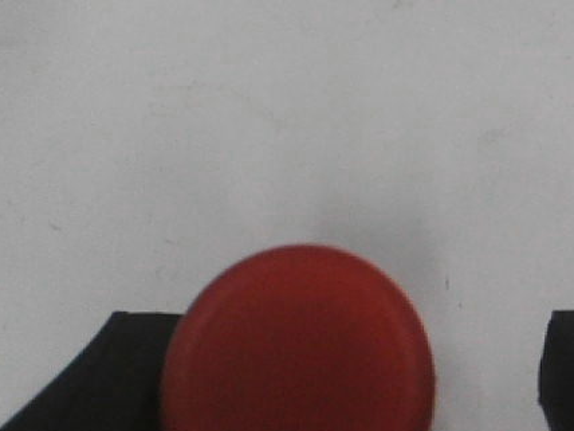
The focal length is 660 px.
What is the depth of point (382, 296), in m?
0.10
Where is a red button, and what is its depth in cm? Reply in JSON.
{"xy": [297, 379], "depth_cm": 9.4}
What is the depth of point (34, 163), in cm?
17.8
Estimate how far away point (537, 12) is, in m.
0.20
